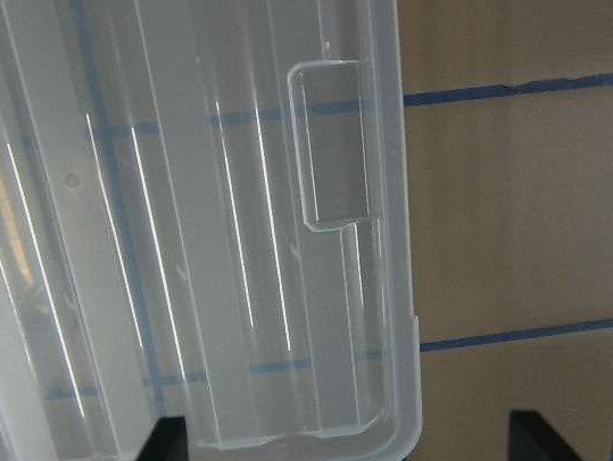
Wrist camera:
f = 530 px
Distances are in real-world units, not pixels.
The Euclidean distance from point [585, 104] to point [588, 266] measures 16 cm.
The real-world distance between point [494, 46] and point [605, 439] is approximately 44 cm.
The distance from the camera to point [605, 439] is 57 cm.
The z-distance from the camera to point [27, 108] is 43 cm.
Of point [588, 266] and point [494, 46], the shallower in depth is point [494, 46].
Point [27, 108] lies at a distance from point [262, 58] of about 19 cm.
